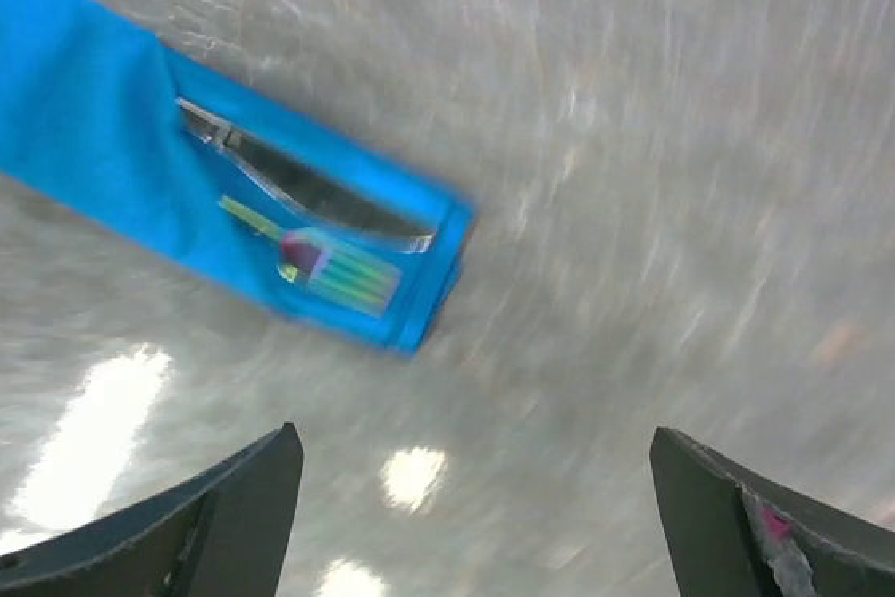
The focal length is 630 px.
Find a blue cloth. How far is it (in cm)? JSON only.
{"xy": [80, 86], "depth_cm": 27.5}
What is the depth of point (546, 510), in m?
0.342
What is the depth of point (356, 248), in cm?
30.6
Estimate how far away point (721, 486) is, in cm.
10.8
